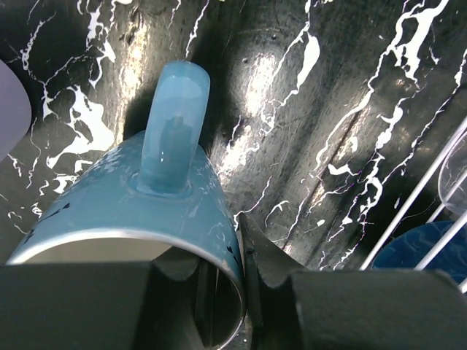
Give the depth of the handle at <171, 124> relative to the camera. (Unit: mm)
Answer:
79 mm
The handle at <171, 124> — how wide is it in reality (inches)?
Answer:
0.6 in
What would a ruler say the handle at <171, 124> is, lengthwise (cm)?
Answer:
4.0 cm
